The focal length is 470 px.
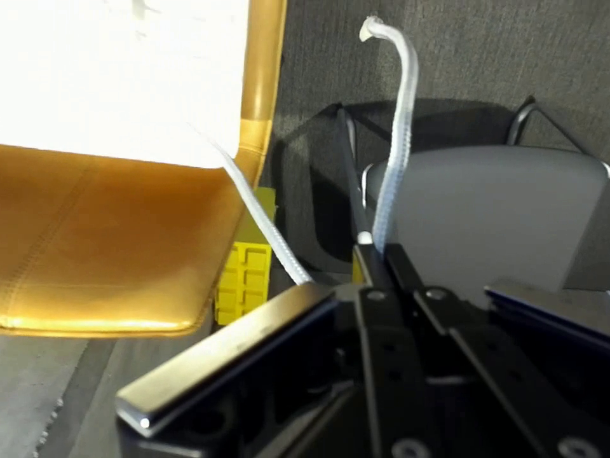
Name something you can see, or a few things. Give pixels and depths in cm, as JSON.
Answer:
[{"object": "grey chair", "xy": [499, 209], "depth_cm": 98.0}]

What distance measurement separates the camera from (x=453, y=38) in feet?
4.025

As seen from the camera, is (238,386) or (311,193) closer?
(238,386)

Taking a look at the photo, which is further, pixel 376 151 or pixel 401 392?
pixel 376 151

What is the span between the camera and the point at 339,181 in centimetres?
145.2

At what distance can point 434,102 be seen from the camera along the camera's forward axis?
132.4 cm

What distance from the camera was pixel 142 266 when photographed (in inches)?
17.93

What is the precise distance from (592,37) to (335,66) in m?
0.673

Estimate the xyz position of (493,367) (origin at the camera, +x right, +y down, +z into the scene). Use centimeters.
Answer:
(3.6, 2.7, 9.0)

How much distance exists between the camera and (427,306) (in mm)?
122

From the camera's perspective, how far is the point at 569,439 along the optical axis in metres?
0.071

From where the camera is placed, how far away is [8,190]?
509 millimetres

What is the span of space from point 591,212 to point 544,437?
107.1 cm

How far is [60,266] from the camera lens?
45.1cm

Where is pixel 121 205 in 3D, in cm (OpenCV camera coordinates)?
(-20.2, -2.6, 51.2)

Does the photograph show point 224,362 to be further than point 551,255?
No

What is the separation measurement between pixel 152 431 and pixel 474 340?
6.7cm

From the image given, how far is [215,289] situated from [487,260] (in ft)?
2.557
